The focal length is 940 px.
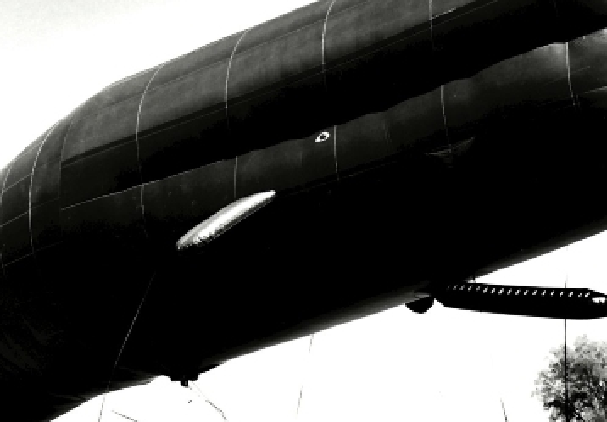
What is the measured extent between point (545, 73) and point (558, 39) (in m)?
0.46

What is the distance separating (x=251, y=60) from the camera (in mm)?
14976

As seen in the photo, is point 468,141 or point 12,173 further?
point 12,173

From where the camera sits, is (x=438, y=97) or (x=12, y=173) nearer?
(x=438, y=97)

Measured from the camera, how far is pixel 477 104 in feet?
43.4

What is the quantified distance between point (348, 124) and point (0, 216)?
24.7 ft

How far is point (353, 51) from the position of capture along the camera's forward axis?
14.0m

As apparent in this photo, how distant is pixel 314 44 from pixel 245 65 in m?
1.26

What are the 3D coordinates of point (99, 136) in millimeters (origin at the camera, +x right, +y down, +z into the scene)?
(-3551, -1302, 16266)

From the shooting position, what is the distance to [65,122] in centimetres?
1755

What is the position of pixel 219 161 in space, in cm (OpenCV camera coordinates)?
(-134, -78, 1502)

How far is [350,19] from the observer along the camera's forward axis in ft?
46.7

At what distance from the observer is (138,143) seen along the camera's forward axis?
51.3 feet

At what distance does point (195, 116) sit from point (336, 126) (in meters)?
2.42

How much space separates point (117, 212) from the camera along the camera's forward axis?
51.3 ft

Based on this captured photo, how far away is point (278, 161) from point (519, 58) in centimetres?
382

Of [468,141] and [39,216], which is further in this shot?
[39,216]

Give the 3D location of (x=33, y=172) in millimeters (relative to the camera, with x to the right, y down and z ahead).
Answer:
(-5042, -738, 17322)

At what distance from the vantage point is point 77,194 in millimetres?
16220

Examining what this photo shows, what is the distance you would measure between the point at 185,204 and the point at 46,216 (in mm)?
3075

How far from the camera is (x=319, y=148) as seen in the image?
1431 cm
